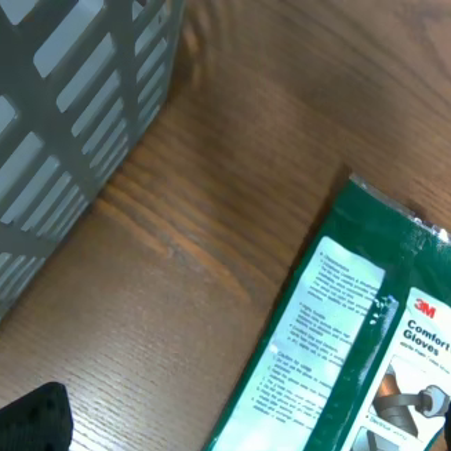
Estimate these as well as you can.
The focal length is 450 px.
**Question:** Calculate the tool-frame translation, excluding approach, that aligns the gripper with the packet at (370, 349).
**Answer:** Aligning the claw with the packet at (370, 349) in the gripper frame takes 2.8 inches to the right and 4.3 inches down.

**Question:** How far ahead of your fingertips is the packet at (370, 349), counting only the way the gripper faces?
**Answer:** Only counting the approach direction, the packet at (370, 349) is forward of the fingertip plane by 6.1 inches.

